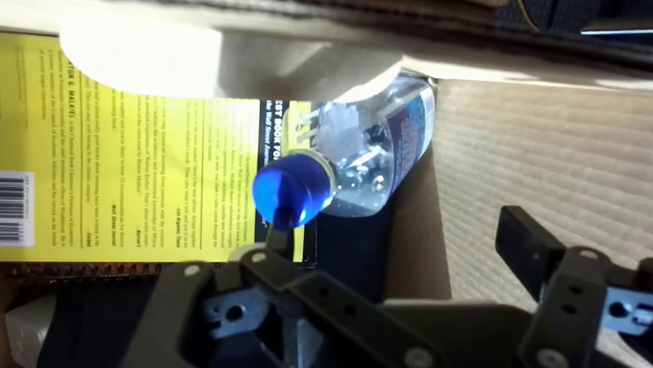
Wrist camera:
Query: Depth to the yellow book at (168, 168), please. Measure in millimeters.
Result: Approx. 244mm
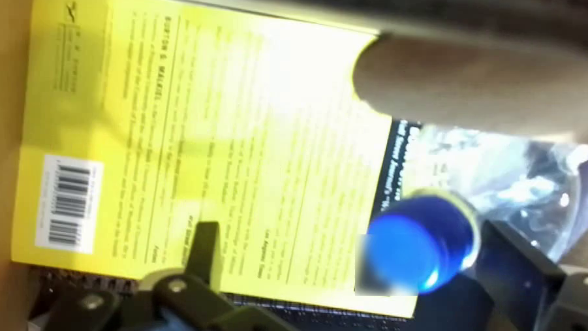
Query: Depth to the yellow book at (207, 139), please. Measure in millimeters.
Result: Approx. 235mm
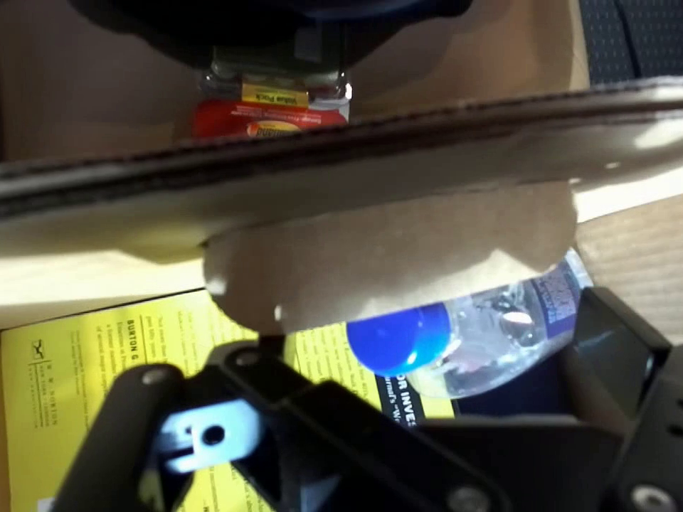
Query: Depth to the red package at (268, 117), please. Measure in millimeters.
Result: Approx. 335mm
